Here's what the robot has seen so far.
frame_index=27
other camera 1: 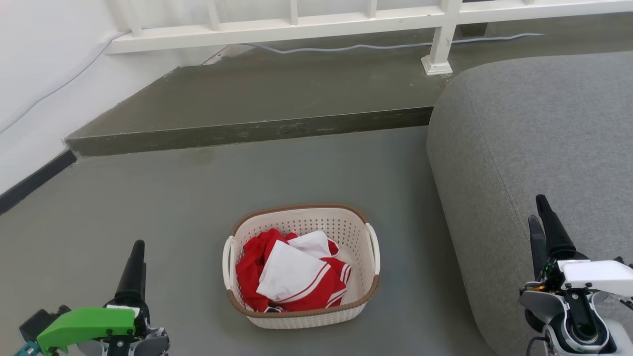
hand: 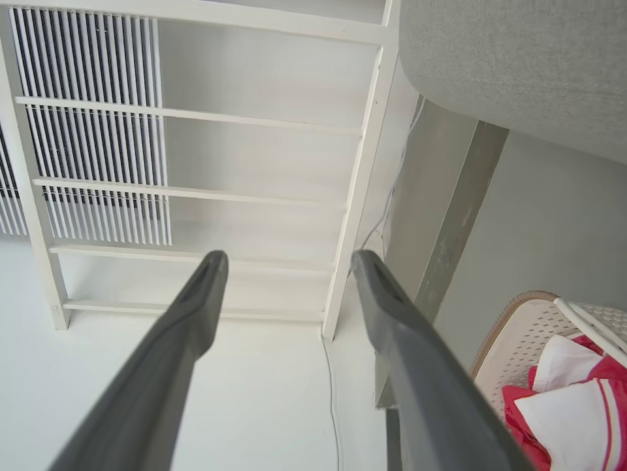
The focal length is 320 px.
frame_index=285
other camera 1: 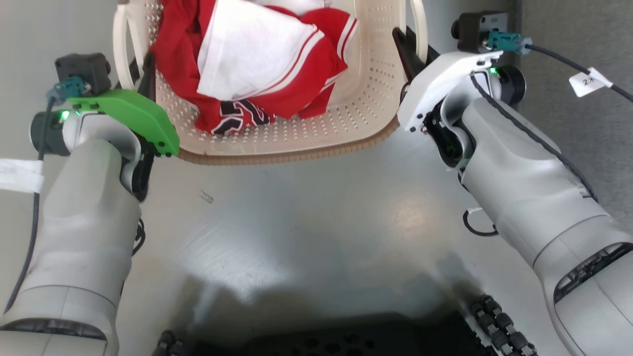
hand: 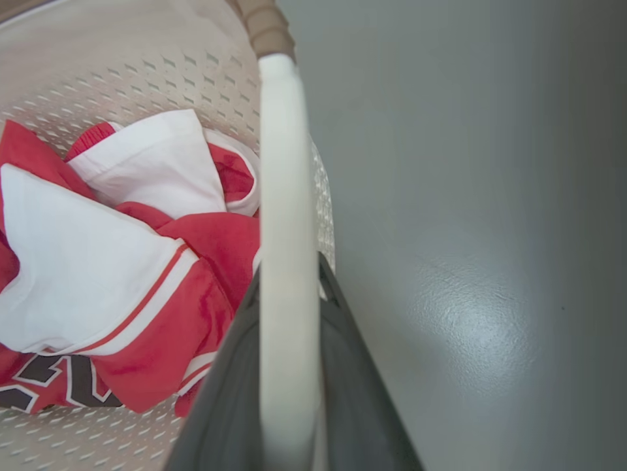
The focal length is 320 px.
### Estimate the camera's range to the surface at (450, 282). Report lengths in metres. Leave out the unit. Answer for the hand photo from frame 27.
0.824

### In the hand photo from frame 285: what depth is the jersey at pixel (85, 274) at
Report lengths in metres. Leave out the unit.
0.171

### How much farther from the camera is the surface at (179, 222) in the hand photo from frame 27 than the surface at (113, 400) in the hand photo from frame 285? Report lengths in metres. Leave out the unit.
0.867

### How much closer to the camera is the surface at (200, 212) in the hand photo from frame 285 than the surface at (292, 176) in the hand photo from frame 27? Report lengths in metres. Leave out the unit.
0.870

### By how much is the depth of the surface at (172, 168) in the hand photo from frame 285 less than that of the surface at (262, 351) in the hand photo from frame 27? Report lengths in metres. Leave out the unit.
0.822

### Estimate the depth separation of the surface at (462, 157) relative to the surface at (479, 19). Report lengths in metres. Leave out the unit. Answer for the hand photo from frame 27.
0.456

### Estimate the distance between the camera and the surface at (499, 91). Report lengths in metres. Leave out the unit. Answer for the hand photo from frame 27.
0.240

